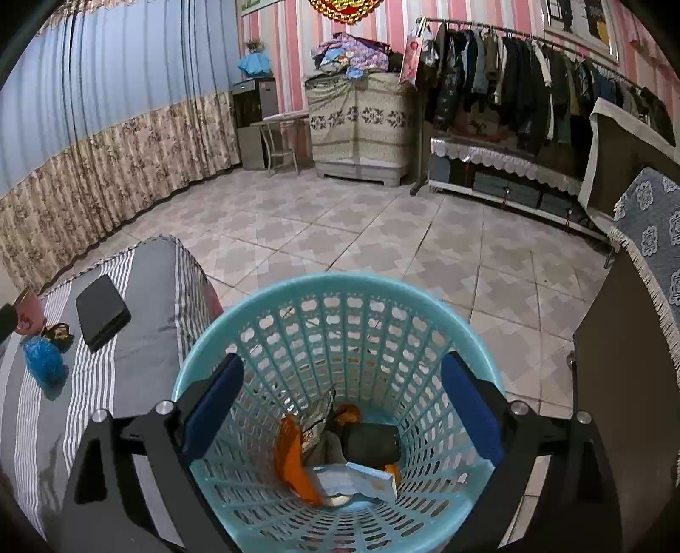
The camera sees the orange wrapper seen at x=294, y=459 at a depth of 24.3 cm.
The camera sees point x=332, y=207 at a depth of 160.4 cm.
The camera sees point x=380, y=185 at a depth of 190.5 cm.
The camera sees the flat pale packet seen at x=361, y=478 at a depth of 23.5 cm.
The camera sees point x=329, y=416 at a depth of 26.6 cm.
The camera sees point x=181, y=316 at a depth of 26.9 cm.
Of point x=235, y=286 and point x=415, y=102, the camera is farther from point x=415, y=102.
